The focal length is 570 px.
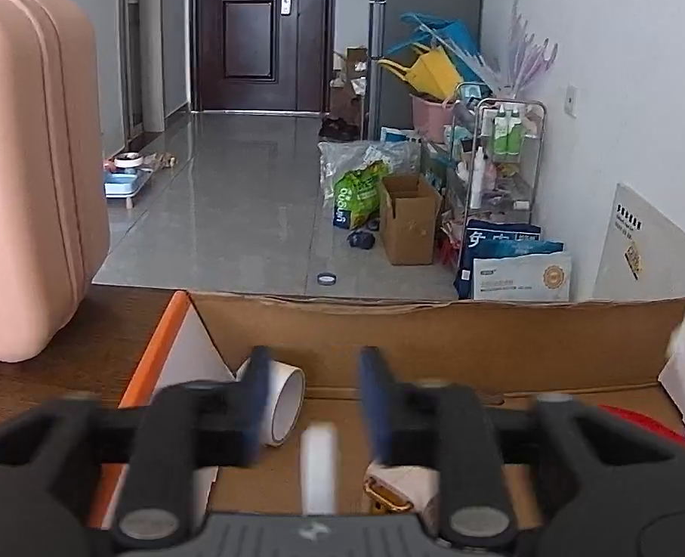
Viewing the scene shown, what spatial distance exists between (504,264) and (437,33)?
1.214 meters

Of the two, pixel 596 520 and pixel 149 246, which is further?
pixel 149 246

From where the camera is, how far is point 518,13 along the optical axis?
2.022 meters

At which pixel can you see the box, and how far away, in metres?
(441,333), 0.321 metres

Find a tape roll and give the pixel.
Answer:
(282, 397)

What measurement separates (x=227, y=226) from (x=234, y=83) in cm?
238.7

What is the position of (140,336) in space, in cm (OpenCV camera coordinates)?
(-14.2, 4.3, 38.3)

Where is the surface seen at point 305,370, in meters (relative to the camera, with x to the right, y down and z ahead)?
(-0.021, 0.054, 0.330)

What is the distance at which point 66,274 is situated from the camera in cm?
33.3

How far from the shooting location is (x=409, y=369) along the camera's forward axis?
1.088ft

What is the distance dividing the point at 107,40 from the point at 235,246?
155.1cm

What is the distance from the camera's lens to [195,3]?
4082 millimetres

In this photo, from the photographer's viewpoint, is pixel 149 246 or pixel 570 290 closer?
pixel 570 290

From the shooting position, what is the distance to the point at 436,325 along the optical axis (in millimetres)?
318

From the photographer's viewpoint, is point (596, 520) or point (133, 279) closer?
point (596, 520)

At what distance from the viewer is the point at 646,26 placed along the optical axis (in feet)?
3.667

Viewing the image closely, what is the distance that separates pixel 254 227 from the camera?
2.493 metres

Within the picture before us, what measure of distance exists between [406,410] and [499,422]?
0.057 feet

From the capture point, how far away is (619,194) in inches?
50.88
